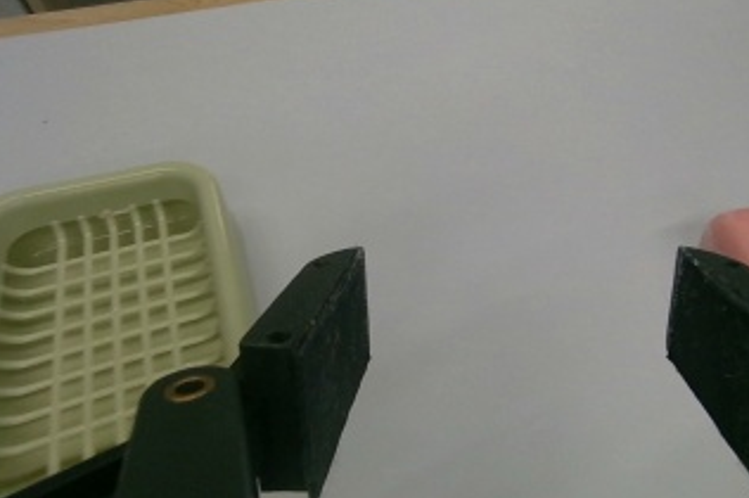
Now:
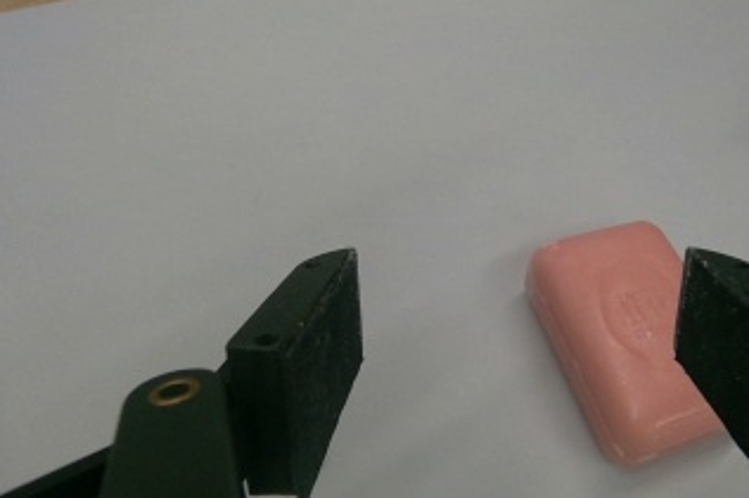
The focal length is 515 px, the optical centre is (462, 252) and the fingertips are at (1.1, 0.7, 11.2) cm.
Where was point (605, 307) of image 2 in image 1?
out of view
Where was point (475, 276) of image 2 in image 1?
[651, 238]
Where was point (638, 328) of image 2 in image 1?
out of view
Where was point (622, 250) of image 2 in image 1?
out of view
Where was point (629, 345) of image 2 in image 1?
out of view
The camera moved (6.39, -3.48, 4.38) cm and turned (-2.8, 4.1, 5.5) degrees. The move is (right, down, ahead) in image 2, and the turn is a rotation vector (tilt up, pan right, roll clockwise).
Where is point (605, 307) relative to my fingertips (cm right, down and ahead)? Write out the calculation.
Same point in image 1: out of view, so can't triangulate
Estimated depth ≈ 16.5 cm
Right of the camera = (x - centre x) × depth / focal length = (605 - 462) × 16.5 / 515 = 4.6 cm
Down from the camera = (y - centre y) × depth / focal length = (307 - 252) × 16.5 / 515 = 1.8 cm
From the fingertips = (right, down, depth) - fingertips = (4.6, 1.8, 16.5) - (1.1, 0.7, 11.2) = (3.5, 1.1, 5.3) cm
Would closing now pinch that exact spot? no
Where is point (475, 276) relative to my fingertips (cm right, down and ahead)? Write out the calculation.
Same point in image 1: (651, 238)
Lens distortion: small
With the camera's turn undone = (651, 238) rotated by (2.8, -4.1, -5.5) degrees = (607, 197)
Parallax in x = 607 - 475 = 132 px
Pixels from centre = 607 - 462 = 145 px
Depth = (focal length × move right - pixels from centre × move ahead) / parallax = (515 × 6.39 - 145 × 4.38) / 132 = (3290.85 - 635.1) / 132 = 2655.75 / 132 = 20.1 cm
Right of the camera = (x - centre x) × depth / focal length = (475 - 462) × 20.1 / 515 = 0.5 cm
Down from the camera = (y - centre y) × depth / focal length = (276 - 252) × 20.1 / 515 = 0.9 cm
From the fingertips = (right, down, depth) - fingertips = (0.5, 0.9, 20.1) - (1.1, 0.7, 11.2) = (-0.6, 0.2, 8.9) cm
Would closing now pinch that exact spot? no
